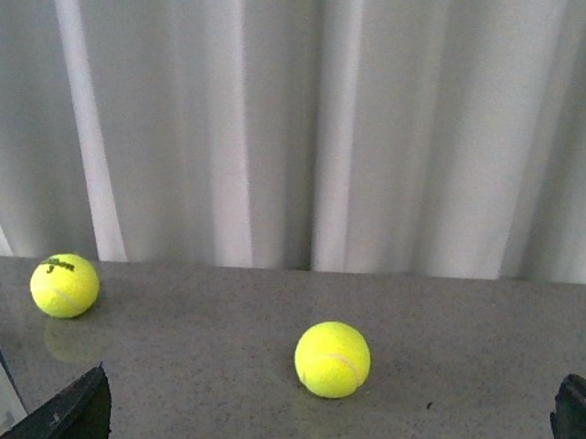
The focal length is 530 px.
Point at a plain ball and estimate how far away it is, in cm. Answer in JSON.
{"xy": [333, 358], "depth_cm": 45.4}
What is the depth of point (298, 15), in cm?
54.4
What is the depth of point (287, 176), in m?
0.640
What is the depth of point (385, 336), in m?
0.570
